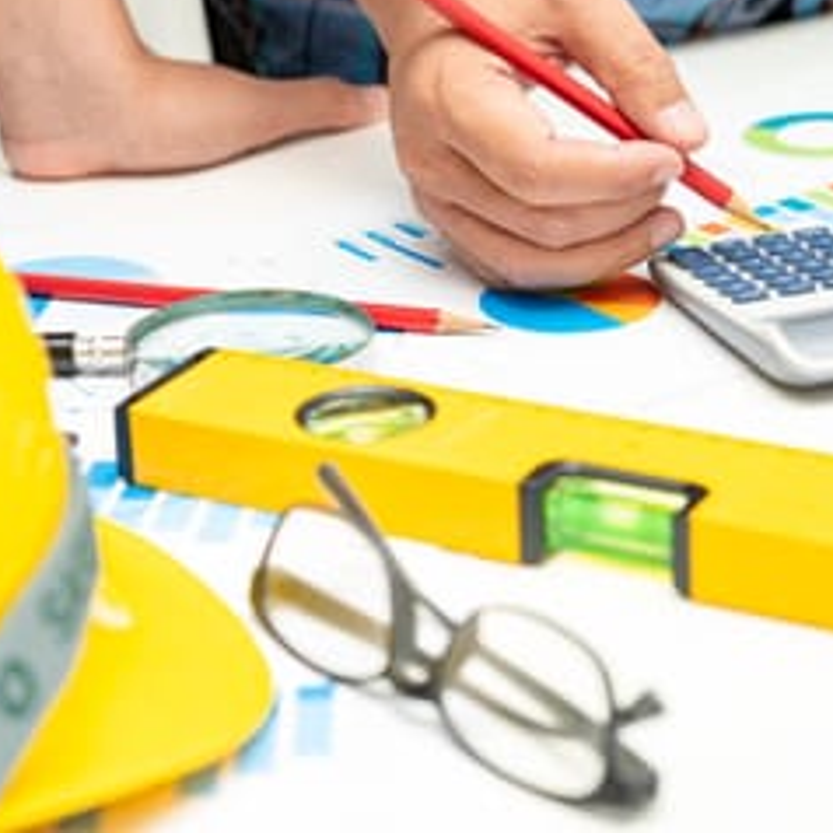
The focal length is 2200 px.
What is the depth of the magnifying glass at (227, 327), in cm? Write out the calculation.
Edge pixels: (45, 358), (372, 320)
Physical size across the line of sight ~ 10.9 cm
Apparent size = sqrt((372 - 45)**2 + (358 - 320)**2) = 329 px
Depth = focal length * physical size / apparent size = 2200 * 10.9 / 329 = 72.9 cm
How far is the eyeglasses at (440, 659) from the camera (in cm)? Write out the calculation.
Edge pixels: (271, 531), (655, 796)
Physical size across the line of sight ~ 10.7 cm
Apparent size = sqrt((655 - 271)**2 + (796 - 531)**2) = 467 px
Depth = focal length * physical size / apparent size = 2200 * 10.7 / 467 = 50.4 cm
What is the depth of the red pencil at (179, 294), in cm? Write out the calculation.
Edge pixels: (19, 282), (490, 327)
Physical size across the line of sight ~ 16.6 cm
Apparent size = sqrt((490 - 19)**2 + (327 - 282)**2) = 473 px
Depth = focal length * physical size / apparent size = 2200 * 16.6 / 473 = 77.2 cm
